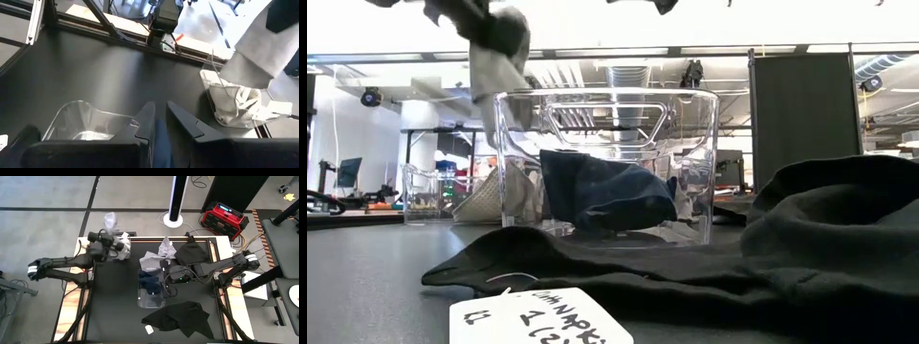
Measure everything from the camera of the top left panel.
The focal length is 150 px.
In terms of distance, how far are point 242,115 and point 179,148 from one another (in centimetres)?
41.1

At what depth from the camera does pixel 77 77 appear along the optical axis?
408mm

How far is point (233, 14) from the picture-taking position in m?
3.704

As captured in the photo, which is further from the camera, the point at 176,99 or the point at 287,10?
the point at 176,99

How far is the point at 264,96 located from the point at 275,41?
0.917 ft

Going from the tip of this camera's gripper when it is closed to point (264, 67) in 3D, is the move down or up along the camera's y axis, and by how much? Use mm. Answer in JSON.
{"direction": "up", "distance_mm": 43}

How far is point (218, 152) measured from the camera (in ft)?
0.147

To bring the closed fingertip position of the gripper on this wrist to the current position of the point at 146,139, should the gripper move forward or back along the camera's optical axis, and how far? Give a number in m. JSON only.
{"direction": "back", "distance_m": 0.051}

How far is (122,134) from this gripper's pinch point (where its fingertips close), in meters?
0.053

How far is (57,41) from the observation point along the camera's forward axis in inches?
18.64

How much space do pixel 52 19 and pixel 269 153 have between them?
61.1cm

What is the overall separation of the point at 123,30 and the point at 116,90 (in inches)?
10.70

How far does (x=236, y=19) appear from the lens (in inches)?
140.66

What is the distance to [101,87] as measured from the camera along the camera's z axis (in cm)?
40.9

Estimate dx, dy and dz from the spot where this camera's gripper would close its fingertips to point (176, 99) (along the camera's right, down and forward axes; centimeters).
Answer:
(7.4, 3.1, 34.8)

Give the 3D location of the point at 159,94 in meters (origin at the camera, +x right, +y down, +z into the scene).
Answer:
(0.032, 0.036, 0.449)

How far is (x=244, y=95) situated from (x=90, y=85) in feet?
1.362

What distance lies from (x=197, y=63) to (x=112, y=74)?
0.338 m

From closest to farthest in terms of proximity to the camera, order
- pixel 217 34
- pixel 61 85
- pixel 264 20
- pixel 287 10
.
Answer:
1. pixel 287 10
2. pixel 264 20
3. pixel 61 85
4. pixel 217 34

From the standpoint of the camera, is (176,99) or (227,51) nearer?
(176,99)

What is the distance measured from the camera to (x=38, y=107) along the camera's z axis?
331 mm

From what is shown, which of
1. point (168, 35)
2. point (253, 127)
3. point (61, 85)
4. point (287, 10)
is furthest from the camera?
point (168, 35)

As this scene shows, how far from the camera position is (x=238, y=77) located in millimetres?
270

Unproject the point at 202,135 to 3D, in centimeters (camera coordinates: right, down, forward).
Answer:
(2.2, 2.1, 6.1)

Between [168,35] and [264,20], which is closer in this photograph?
[264,20]

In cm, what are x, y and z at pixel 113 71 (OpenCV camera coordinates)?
(-10.6, -3.4, 45.8)

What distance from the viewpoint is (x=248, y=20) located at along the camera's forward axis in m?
3.733
